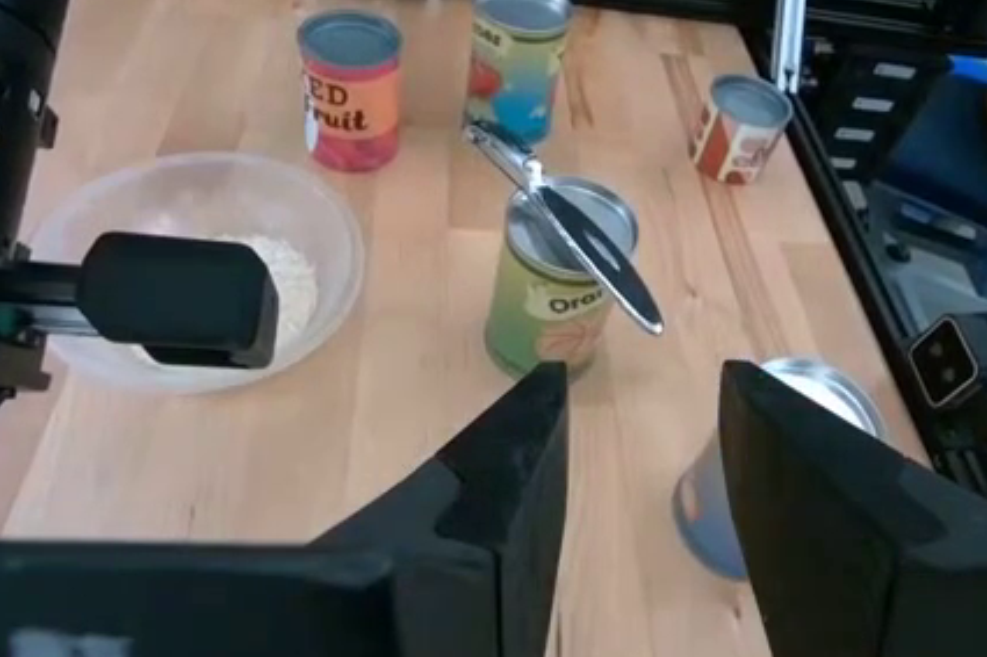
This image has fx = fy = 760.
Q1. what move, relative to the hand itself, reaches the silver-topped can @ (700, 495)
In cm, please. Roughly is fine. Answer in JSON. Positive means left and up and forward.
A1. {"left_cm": -5, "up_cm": -17, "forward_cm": 20}

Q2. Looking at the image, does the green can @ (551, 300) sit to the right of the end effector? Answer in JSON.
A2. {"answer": false}

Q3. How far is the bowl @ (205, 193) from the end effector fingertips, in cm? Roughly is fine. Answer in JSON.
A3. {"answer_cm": 39}

